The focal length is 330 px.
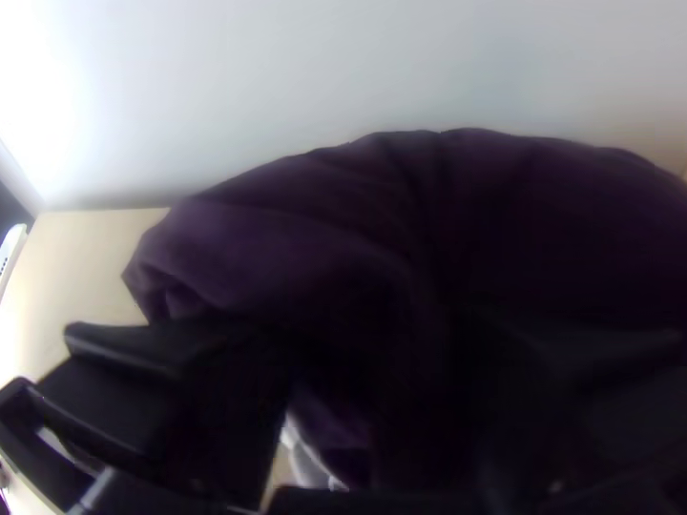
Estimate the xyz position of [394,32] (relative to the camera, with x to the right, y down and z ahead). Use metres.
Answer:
(0.048, -0.234, 0.282)

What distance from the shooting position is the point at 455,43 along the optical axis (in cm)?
27.8

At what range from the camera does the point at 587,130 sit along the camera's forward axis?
12.74 inches

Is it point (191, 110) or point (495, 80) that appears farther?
point (191, 110)

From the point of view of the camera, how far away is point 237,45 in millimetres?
318

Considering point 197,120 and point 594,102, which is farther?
point 197,120

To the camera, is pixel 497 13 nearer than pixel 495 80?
Yes

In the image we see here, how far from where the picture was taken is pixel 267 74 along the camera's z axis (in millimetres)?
353

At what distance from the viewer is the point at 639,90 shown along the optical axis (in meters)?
0.246

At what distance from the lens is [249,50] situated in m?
0.323

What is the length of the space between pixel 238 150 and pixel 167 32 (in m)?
0.218

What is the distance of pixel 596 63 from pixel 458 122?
0.655 ft

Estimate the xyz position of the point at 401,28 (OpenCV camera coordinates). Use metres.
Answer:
(0.055, -0.237, 0.276)

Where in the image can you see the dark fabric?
[514, 210]

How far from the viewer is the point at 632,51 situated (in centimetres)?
20.8

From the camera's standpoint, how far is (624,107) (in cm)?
27.6

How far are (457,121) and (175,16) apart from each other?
0.388 metres

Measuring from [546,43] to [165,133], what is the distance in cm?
56.8
